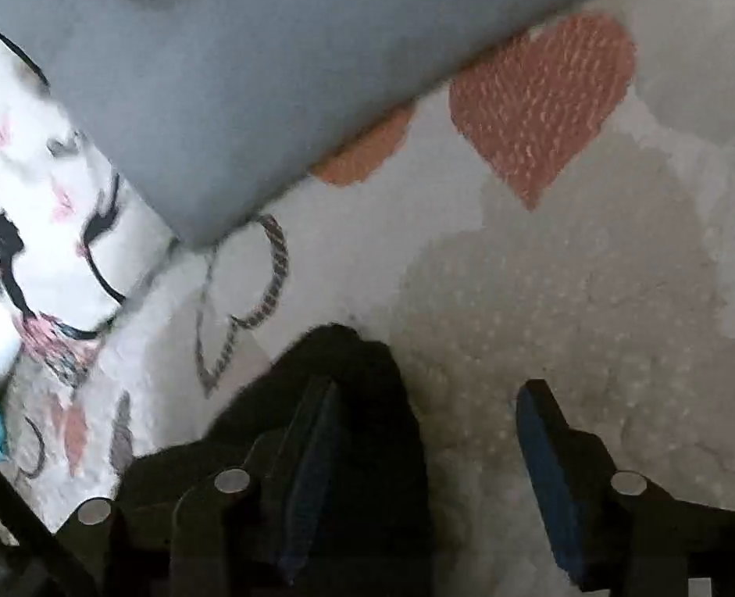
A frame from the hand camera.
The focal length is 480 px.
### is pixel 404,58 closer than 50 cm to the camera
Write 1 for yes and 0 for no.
1

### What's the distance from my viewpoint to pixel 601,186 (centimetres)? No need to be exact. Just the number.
14

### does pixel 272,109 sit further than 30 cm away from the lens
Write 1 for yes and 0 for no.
0

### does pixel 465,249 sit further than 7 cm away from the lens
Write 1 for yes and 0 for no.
1

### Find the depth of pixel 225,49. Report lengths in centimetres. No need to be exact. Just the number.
23

